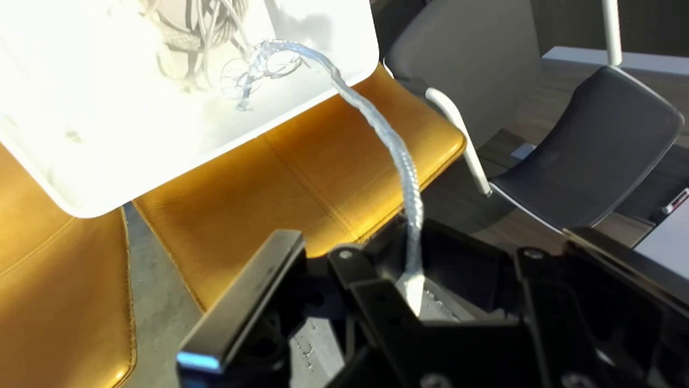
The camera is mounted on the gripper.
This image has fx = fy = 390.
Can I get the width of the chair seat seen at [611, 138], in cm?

roughly 41.9 centimetres

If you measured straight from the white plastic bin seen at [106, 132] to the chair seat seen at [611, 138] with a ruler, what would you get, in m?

roughly 1.160 metres

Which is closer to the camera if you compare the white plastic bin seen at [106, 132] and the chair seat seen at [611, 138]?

the white plastic bin

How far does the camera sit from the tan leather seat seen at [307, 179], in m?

roughly 0.491 metres

